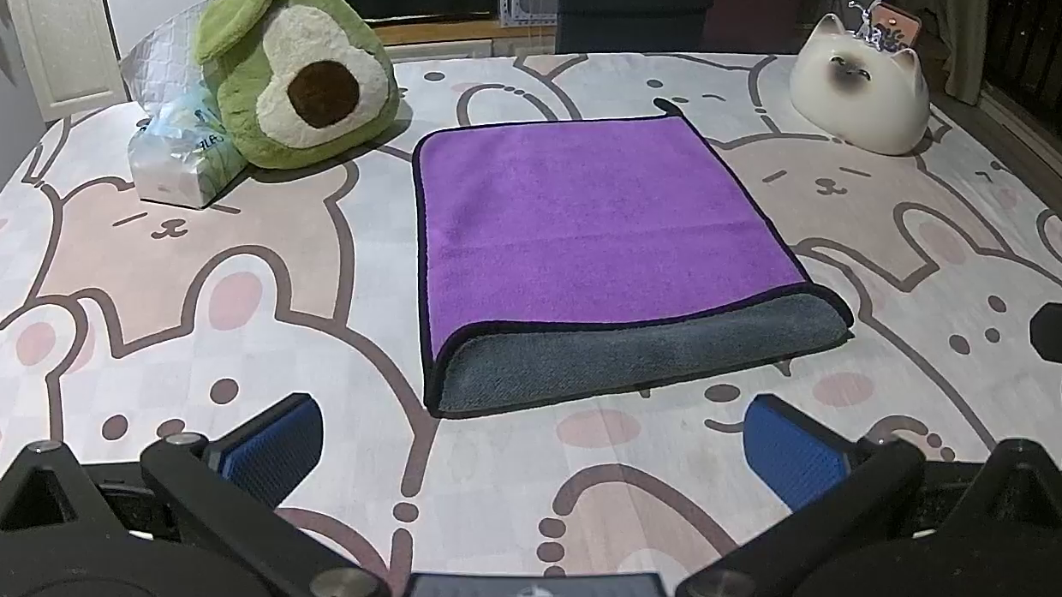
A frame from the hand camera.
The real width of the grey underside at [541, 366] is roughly 3.9 centimeters.
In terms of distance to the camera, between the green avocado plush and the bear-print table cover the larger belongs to the green avocado plush.
